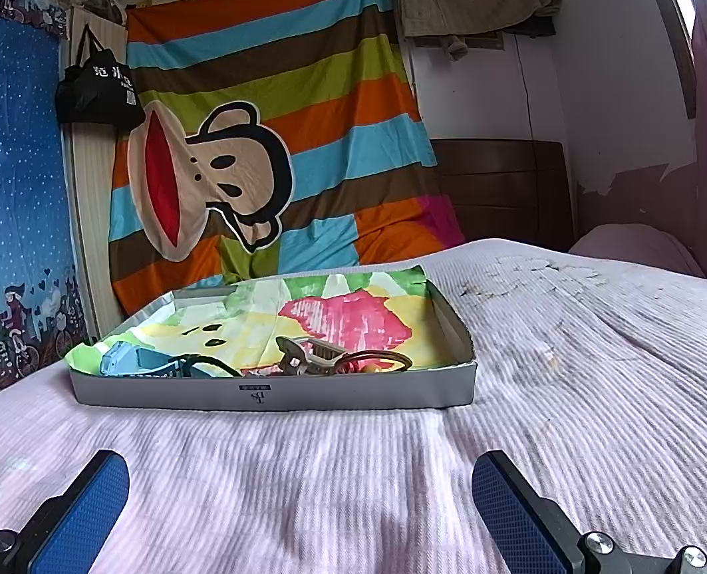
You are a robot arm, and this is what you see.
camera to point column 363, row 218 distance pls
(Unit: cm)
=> 147.0 centimeters
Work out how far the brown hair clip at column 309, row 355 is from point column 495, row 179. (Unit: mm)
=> 1582 millimeters
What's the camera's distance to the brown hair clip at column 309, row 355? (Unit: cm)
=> 30.6 centimeters
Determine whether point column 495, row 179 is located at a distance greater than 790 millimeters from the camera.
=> yes
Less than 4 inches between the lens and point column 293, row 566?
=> no
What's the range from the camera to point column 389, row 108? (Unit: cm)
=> 155.8 centimeters
